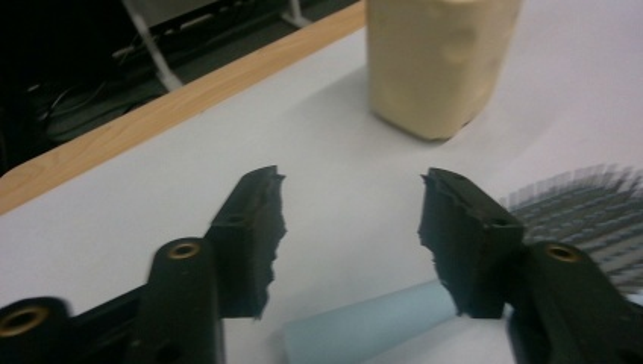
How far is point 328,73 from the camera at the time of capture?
344mm

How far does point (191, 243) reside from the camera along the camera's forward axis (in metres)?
0.07

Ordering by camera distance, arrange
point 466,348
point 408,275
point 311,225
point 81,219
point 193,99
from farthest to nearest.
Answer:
point 193,99
point 81,219
point 311,225
point 408,275
point 466,348

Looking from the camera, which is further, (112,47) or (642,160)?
(112,47)

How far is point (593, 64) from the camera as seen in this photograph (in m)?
0.30

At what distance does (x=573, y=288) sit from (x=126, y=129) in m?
0.40

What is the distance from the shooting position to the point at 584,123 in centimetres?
25.9

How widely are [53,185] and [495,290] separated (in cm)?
37.8

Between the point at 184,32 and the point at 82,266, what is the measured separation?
2.05m

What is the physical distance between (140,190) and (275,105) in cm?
14.1

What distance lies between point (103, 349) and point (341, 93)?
0.954 ft

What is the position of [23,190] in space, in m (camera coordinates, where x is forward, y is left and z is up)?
(0.312, 0.285, -0.008)

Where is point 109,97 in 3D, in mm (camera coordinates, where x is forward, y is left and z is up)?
(1644, 1065, 426)

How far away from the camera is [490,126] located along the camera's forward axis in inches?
10.56

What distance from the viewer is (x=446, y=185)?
0.306 ft

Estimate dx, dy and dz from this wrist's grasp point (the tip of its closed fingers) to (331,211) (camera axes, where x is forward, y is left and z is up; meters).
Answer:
(0.119, 0.003, -0.013)

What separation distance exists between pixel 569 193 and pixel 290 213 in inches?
6.58

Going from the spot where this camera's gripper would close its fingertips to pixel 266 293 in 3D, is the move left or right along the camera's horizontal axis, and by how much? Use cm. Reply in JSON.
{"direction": "left", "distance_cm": 2.4}

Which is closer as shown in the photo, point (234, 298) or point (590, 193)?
point (234, 298)

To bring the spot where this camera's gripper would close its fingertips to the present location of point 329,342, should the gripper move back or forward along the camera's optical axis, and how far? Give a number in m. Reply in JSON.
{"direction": "forward", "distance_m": 0.042}

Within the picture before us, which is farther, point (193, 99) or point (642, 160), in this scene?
point (193, 99)

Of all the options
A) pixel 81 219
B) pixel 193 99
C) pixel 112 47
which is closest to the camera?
pixel 81 219

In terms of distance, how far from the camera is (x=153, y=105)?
38.0 centimetres

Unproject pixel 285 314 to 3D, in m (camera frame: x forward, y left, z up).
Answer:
(0.190, 0.021, -0.077)

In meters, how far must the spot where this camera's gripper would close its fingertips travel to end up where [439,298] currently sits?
0.10

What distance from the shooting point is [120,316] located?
0.07m

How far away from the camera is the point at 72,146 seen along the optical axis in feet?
1.14
